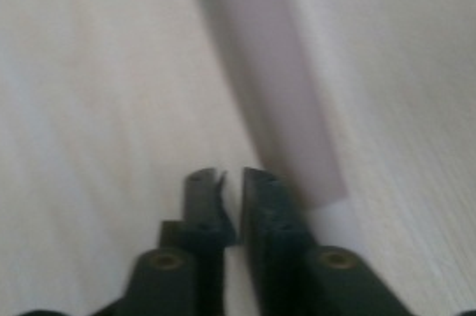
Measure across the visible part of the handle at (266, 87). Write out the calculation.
Physical span ≈ 2.5 cm
Endpoints: (236, 98), (309, 73)
Span in the image = √((309 − 236)² + (98 − 73)²) = 77 px
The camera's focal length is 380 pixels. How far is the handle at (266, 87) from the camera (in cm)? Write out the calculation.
Depth = focal length × physical span ÷ span in the image = 380 × 2.5 ÷ 77 = 12.3 cm
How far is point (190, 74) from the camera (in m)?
0.128
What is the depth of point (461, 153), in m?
0.120
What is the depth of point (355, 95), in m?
0.123
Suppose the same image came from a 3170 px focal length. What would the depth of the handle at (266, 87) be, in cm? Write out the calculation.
Depth = focal length × physical span ÷ span in the image = 3170 × 2.5 ÷ 77 = 102.9 cm
